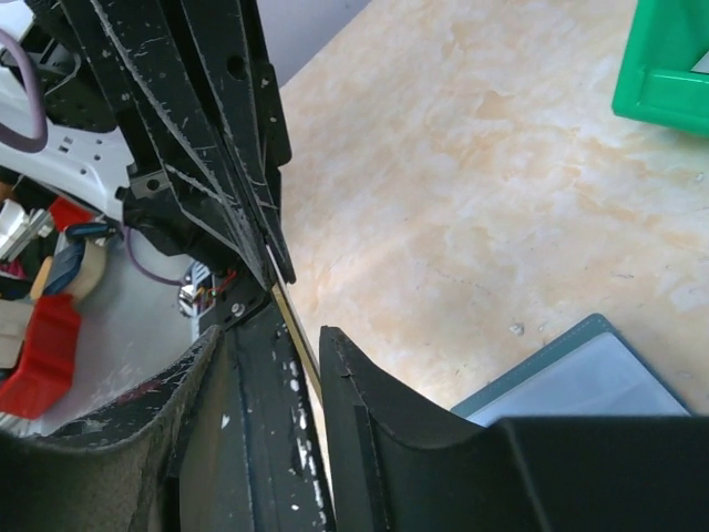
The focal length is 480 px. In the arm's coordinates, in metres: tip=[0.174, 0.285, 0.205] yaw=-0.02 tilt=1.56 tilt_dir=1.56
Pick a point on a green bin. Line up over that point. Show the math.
Green bin: at (704, 104)
Spot straight below the gripper: (505, 477)
Offset right in the image ≈ 0.165 m
Offset up in the image ≈ 0.144 m
Image right, in the arm's axes = (cos(yaw), sin(yaw)) = (cos(-0.02), sin(-0.02)) = (1.000, -0.020)
Image up, in the arm's axes = (-sin(yaw), cos(yaw)) = (0.020, 1.000)
Move = offset right × image right + offset up × image up = 0.165 × (1.000, -0.020) + 0.144 × (0.020, 1.000) = (0.168, 0.141) m
Goal = tip + move = (0.174, 0.285) + (0.168, 0.141) = (0.342, 0.426) m
Distance to move = √(0.168² + 0.141²) = 0.219 m
Lined up to begin with (within 0.02 m)? 0.219 ≥ 0.02, so no
